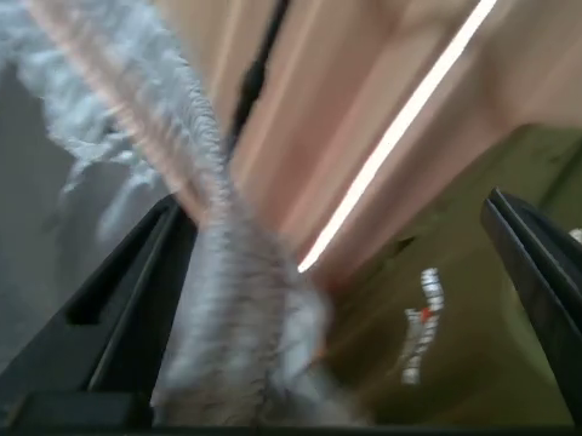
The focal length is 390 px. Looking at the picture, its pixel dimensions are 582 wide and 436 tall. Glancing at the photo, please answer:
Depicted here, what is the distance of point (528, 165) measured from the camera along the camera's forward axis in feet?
1.263

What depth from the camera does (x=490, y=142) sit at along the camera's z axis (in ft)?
1.655

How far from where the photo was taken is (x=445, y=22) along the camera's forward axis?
18.55 inches

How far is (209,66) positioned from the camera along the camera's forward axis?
808 millimetres

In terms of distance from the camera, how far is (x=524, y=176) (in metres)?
0.383

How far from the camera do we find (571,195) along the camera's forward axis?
12.70 inches

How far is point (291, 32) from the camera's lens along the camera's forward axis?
625mm

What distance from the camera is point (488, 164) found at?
472 millimetres

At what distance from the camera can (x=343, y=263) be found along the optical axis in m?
0.772
